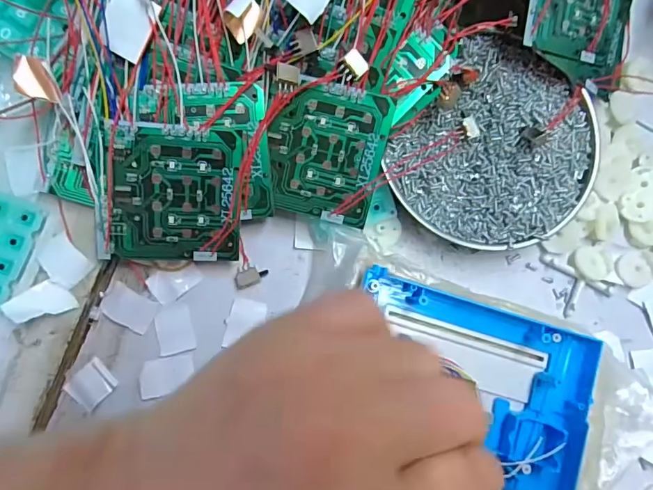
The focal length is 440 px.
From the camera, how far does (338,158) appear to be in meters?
0.238

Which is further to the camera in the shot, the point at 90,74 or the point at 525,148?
the point at 525,148

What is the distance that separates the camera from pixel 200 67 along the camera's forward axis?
0.732ft

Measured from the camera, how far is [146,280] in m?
0.253

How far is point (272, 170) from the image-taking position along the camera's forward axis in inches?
9.56

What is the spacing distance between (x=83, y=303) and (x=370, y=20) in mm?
214

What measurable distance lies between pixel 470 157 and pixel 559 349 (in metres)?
0.120

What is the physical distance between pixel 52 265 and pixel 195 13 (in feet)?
0.501

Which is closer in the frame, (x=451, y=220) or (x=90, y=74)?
(x=90, y=74)

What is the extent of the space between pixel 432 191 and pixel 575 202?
8.5 centimetres

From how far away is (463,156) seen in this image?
0.267m

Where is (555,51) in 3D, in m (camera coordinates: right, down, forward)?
(0.132, -0.111, 0.252)

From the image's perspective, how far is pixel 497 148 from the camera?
0.863ft

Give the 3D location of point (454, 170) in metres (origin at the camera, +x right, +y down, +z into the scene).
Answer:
(0.078, -0.045, 0.266)

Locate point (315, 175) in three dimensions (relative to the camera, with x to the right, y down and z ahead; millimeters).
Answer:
(-6, -38, 241)

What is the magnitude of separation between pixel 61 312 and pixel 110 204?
0.063 meters

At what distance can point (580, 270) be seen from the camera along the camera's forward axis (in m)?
0.276

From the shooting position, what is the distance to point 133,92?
217mm

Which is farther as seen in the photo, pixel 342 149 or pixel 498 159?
pixel 498 159

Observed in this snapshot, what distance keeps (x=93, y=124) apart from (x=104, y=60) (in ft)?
0.102

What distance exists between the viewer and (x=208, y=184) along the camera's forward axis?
234mm
